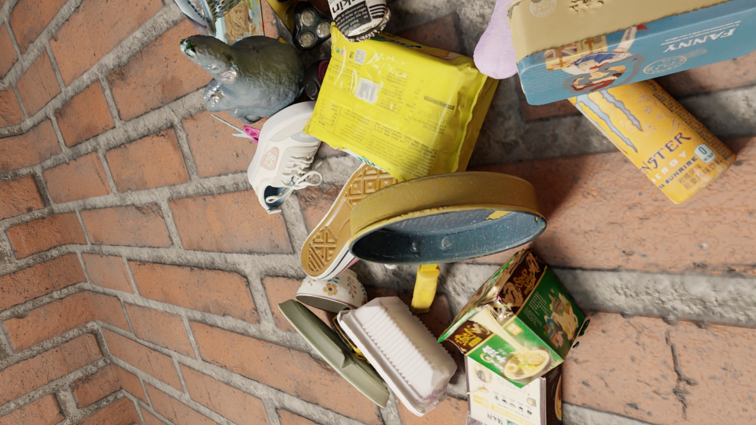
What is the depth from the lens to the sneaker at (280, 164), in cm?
82.1
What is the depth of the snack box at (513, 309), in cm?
60.3
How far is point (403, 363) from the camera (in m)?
0.717
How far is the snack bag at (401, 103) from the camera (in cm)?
62.5
